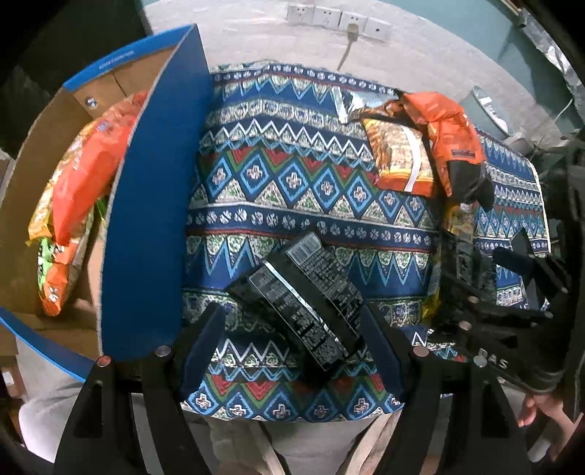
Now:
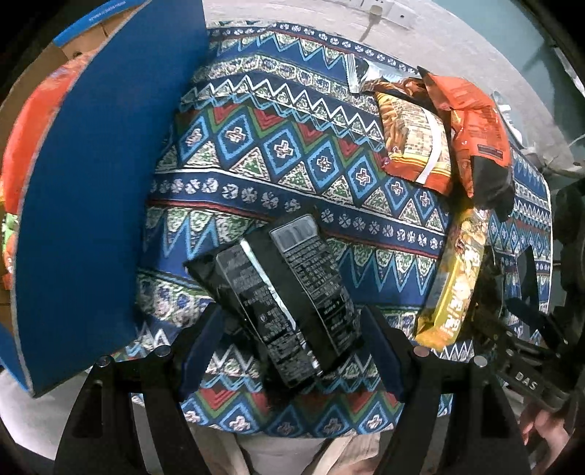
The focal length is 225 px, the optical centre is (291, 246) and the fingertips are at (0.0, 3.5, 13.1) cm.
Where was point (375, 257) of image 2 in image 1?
[378, 258]
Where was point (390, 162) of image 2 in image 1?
[380, 178]
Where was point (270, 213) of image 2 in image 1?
[290, 232]
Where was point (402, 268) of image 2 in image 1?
[402, 265]
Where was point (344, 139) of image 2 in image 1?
[340, 164]
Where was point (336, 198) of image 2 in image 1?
[340, 215]
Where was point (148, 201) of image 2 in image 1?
[186, 232]
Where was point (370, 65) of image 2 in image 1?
[354, 95]
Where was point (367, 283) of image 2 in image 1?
[374, 280]
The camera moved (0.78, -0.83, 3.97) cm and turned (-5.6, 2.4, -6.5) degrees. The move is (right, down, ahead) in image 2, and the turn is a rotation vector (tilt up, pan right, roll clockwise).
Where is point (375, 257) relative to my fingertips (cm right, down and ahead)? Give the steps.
Match in image 1: (378, 258)
Lens distortion: too large to triangulate
Estimated depth ≈ 17.1 cm
Right of the camera ≈ 6.8 cm
Down from the camera ≈ 0.9 cm
Offset = (right, down, depth) - fingertips = (6.8, 0.9, 17.1) - (0.0, 3.5, 13.1) = (6.8, -2.6, 4.0) cm
Between the fingers? no
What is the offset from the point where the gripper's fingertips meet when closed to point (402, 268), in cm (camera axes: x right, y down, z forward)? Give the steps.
Match in image 1: (402, 265)
Lens distortion: too large to triangulate
Estimated depth ≈ 17.6 cm
Right of the camera ≈ 9.6 cm
Down from the camera ≈ 1.9 cm
Offset = (right, down, depth) - fingertips = (9.6, 1.9, 17.6) - (0.0, 3.5, 13.1) = (9.6, -1.6, 4.5) cm
Between the fingers? no
